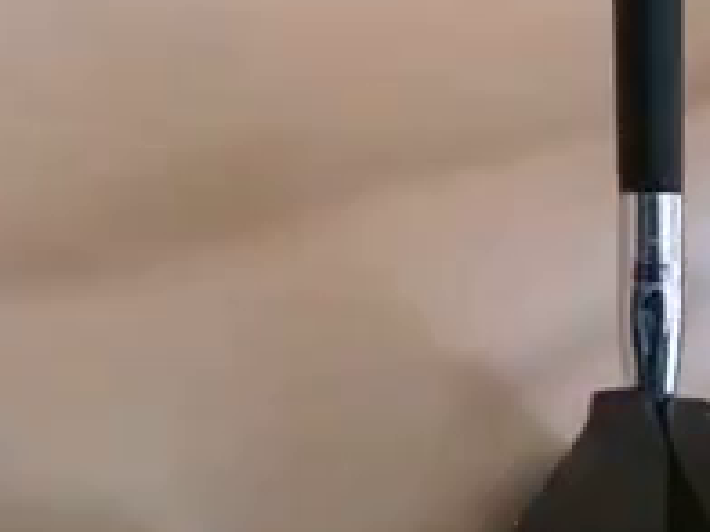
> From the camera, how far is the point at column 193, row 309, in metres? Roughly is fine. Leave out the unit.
0.25
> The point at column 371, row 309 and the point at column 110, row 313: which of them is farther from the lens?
point at column 371, row 309
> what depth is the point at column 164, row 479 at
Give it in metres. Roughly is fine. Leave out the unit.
0.27
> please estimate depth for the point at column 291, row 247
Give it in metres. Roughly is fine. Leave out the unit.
0.26
